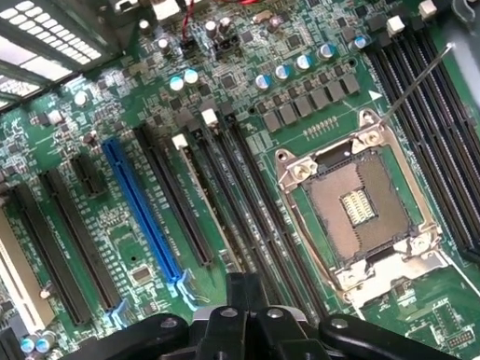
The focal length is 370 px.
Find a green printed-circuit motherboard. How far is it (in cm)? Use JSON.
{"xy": [267, 167], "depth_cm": 22.0}
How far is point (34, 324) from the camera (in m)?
0.205
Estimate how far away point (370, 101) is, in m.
0.220
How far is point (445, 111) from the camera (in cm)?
21.7
